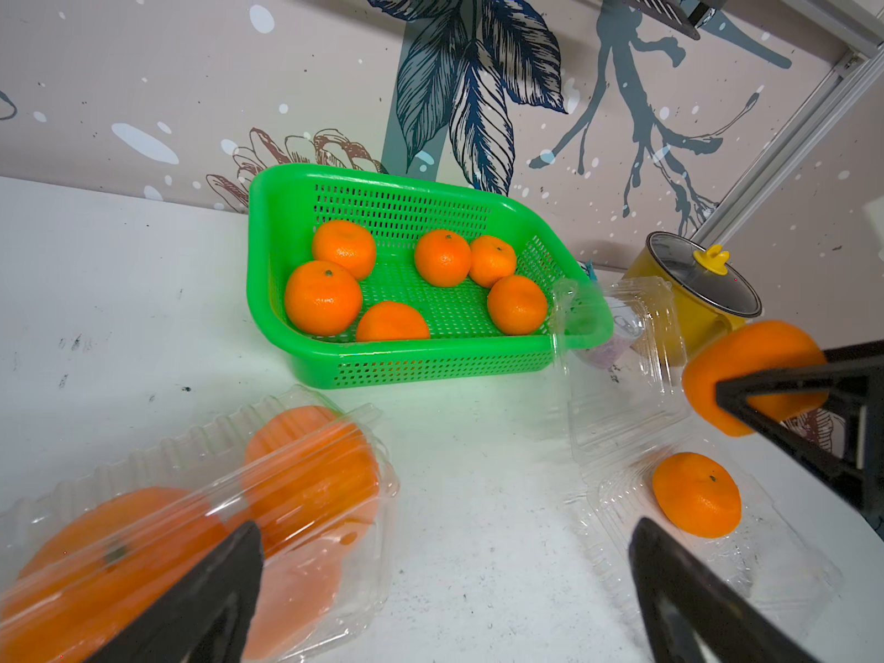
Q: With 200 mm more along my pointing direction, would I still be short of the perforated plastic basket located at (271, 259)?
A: Yes
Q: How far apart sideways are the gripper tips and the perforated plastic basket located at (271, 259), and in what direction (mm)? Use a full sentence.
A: Laterally, the perforated plastic basket located at (271, 259) lies away from the gripper tips by 150 mm to the left.
